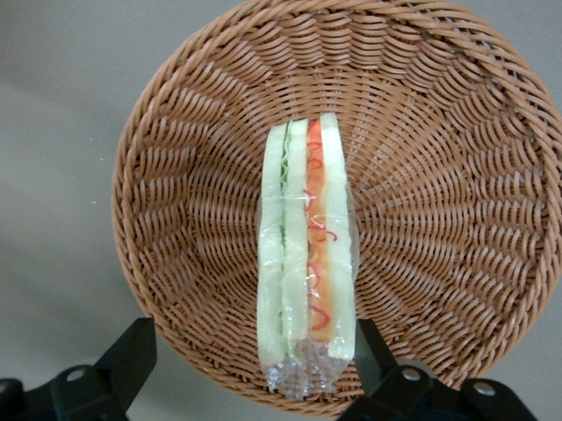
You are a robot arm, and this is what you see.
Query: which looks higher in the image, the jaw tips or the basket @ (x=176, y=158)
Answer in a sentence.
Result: The basket @ (x=176, y=158) is higher in the image.
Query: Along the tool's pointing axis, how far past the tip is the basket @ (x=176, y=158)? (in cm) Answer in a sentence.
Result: Looking down the gripper's axis, the fingertips are behind the basket @ (x=176, y=158) by 9.6 centimeters.
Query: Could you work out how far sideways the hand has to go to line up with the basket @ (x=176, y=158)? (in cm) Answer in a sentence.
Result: Taken left-right from the claw, the basket @ (x=176, y=158) is located 6.5 centimeters left.
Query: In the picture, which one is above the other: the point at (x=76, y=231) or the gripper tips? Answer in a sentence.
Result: The point at (x=76, y=231) appears above the gripper tips in the picture.
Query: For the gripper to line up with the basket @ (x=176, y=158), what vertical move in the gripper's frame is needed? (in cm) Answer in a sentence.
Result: To bring the jaws onto the basket @ (x=176, y=158) vertically in the wrist view, the gripper should travel 7.9 centimeters up.
